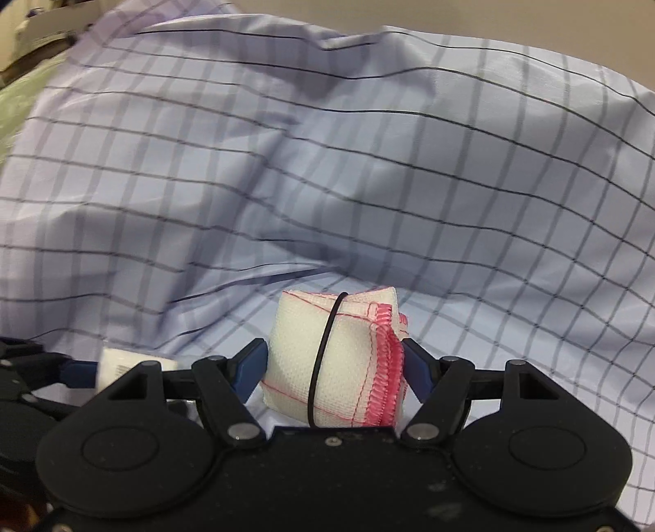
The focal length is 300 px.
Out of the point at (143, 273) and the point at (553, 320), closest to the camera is the point at (143, 273).
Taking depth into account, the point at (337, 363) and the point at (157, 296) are 0.165 m apart.
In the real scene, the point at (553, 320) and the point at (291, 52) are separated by 0.359 m, point to point.
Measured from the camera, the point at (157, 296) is 0.207 m away.
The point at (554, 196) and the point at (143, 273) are 0.309 m apart.
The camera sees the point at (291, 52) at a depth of 0.240 m.
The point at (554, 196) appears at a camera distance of 0.179 m.
